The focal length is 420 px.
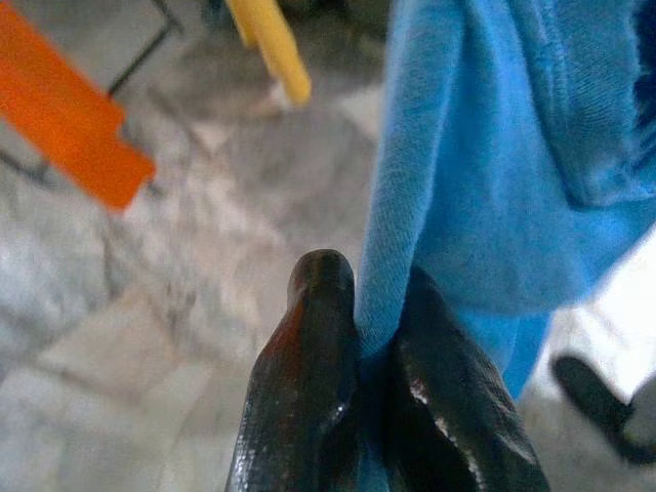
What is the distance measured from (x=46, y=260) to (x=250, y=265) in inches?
17.94

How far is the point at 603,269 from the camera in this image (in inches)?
5.24

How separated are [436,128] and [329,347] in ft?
0.119

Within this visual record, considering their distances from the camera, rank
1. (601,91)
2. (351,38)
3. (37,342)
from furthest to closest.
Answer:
(351,38) → (37,342) → (601,91)

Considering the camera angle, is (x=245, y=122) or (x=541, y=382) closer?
(x=541, y=382)

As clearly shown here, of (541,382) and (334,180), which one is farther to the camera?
(334,180)

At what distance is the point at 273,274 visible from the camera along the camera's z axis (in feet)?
2.651

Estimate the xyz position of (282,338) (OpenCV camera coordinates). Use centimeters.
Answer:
(-0.8, 1.5, 6.5)

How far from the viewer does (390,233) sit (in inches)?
2.46

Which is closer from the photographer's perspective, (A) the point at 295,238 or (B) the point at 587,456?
(B) the point at 587,456

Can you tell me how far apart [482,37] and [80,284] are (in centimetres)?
96.3

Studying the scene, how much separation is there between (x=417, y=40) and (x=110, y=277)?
92.4 cm

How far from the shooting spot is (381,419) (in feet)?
0.222

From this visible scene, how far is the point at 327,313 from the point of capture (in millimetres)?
66

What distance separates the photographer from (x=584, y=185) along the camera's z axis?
4.44 inches

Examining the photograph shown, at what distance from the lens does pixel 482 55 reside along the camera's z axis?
0.238 feet

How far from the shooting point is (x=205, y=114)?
3.216ft

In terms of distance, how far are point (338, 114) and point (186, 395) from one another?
2.159 ft

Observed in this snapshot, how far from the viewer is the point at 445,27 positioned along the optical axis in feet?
0.204

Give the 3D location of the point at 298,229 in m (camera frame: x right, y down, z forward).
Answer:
(-0.067, -0.030, 0.838)

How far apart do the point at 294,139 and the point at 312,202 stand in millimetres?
165

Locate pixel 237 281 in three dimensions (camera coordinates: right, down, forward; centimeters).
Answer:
(-18.5, 7.4, 81.2)

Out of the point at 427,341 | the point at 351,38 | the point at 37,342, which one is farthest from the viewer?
the point at 351,38
